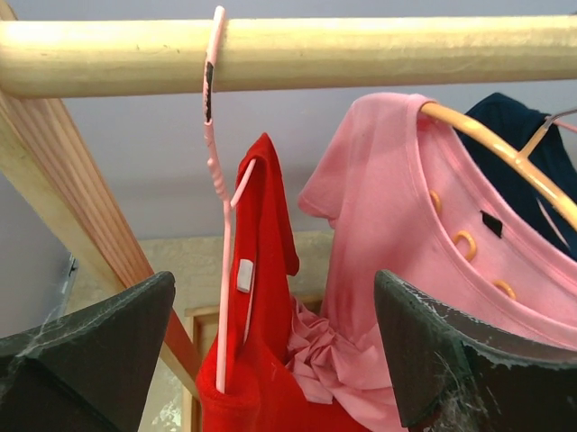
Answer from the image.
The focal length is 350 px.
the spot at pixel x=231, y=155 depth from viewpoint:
60.4 cm
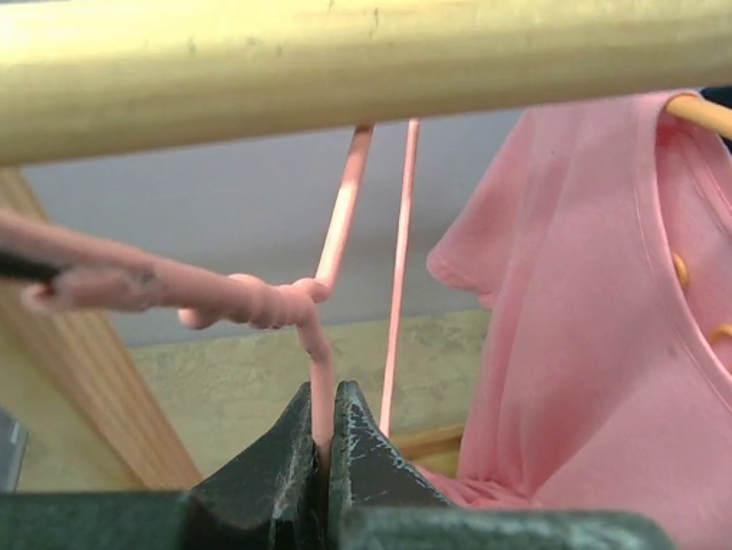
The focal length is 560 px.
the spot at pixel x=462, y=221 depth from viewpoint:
44.1 cm
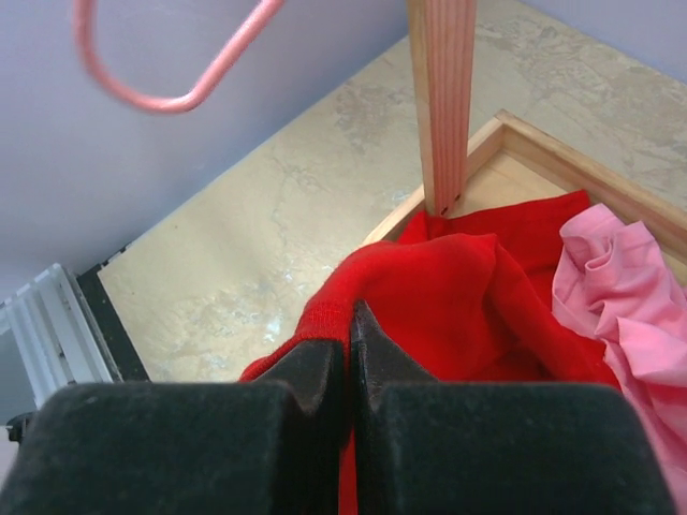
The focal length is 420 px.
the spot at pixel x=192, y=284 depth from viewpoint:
52.3 cm
